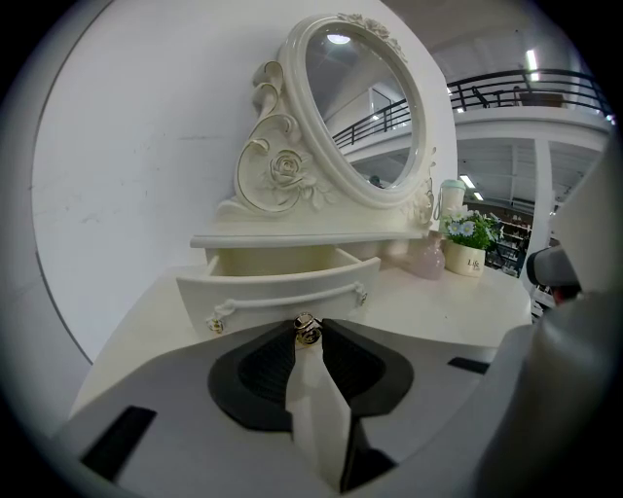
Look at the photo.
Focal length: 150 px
Which one is farther, camera-wise: the drawer or the point at [185, 250]?
the point at [185, 250]
How far is the point at [285, 336] from me, looking through this camera?
approximately 87 millimeters
i need the depth for the point at [287, 213]
approximately 259 millimeters
